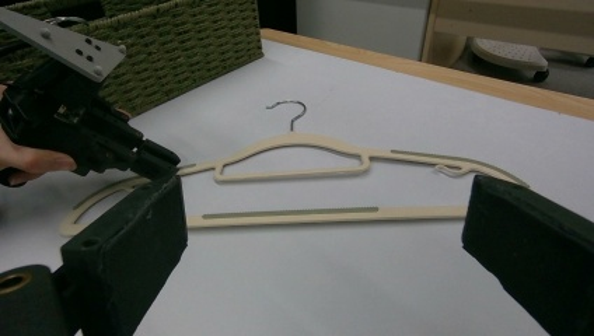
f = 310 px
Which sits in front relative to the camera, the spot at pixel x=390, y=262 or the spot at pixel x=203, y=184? spot at pixel x=390, y=262
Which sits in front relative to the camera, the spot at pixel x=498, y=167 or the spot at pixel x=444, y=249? spot at pixel x=444, y=249
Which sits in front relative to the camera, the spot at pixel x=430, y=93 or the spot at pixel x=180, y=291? spot at pixel x=180, y=291
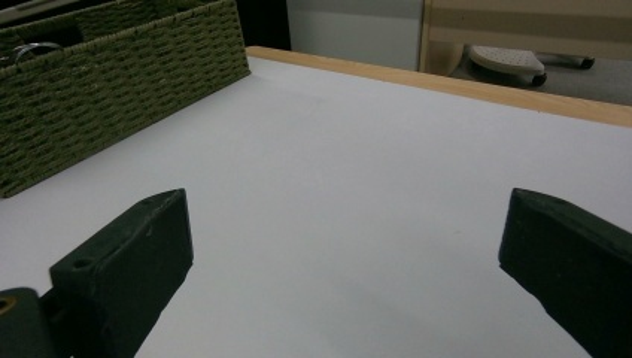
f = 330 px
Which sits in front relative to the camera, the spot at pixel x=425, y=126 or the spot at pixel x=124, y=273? spot at pixel x=124, y=273
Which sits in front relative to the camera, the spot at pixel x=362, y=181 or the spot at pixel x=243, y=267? spot at pixel x=243, y=267
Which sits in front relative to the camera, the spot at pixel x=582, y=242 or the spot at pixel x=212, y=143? spot at pixel x=582, y=242
